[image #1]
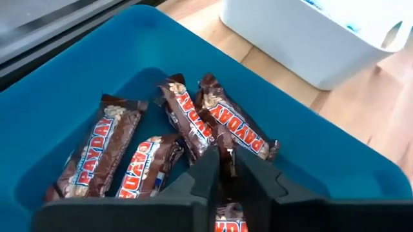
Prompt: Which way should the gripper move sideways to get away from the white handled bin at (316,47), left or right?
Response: Left.

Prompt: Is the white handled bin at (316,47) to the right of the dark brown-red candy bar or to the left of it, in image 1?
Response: Right.

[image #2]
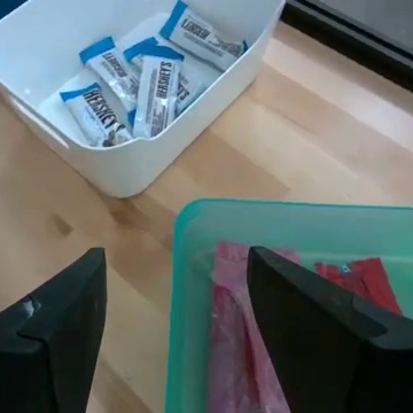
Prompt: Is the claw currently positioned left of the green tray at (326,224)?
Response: Yes.

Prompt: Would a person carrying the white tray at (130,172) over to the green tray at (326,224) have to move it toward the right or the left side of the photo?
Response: Right.

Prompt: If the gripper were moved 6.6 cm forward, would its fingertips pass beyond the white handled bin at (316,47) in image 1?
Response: No.

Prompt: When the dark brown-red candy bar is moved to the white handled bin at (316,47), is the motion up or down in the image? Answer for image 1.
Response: Up.

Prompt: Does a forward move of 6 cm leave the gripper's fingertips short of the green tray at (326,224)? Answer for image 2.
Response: Yes.

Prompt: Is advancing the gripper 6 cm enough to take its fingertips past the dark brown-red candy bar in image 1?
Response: Yes.

